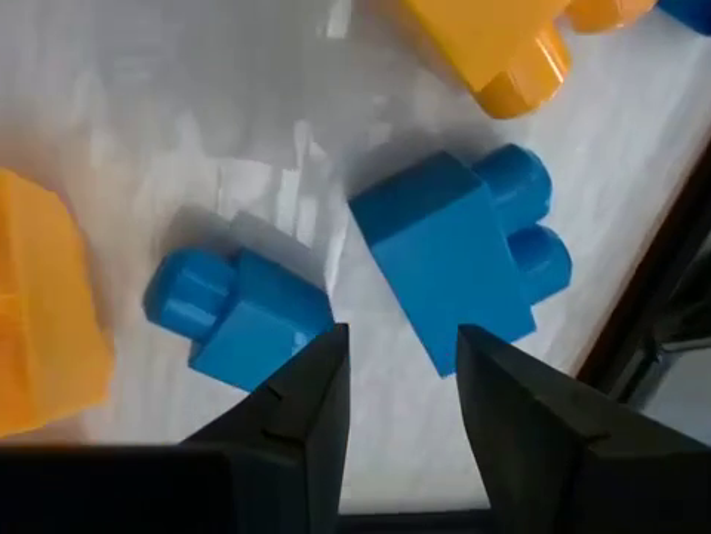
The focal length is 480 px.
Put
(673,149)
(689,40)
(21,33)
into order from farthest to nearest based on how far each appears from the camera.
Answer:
(673,149) > (689,40) > (21,33)

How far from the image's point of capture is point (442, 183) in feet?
0.509

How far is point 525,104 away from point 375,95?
1.80 inches

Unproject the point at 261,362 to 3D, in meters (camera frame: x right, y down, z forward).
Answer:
(-0.032, 0.032, 0.160)

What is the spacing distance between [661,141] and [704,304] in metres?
0.077

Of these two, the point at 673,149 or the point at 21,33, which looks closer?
the point at 21,33

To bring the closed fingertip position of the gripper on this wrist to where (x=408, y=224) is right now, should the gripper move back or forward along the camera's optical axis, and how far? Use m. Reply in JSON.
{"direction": "forward", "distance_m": 0.041}

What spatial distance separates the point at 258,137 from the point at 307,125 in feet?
0.053

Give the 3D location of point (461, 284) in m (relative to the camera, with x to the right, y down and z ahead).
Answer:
(0.035, 0.006, 0.161)

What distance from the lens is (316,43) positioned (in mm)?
142

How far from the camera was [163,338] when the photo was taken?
184mm

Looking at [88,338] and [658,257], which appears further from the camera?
[658,257]

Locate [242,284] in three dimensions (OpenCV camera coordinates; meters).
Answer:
(-0.036, 0.005, 0.154)

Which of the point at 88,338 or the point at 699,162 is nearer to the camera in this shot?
the point at 88,338

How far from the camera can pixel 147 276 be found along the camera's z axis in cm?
16.9

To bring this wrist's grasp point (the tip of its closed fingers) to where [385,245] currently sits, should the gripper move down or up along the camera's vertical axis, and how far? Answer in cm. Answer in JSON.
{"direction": "up", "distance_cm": 2.5}

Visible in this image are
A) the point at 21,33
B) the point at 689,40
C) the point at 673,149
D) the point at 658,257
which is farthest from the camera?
the point at 658,257

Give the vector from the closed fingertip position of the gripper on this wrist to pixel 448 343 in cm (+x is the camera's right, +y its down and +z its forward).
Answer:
(2.4, 0.9, 6.3)

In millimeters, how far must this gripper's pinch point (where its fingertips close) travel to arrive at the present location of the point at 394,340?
100

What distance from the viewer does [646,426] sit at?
63 mm

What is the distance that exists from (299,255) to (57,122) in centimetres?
8.6

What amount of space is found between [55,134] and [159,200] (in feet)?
0.112

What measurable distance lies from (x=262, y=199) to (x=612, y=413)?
0.412 feet

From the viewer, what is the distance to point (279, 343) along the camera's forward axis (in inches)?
6.26

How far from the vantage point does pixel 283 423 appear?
6.1 cm

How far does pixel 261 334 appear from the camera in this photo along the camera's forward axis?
0.156 metres

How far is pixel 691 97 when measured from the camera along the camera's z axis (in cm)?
17.7
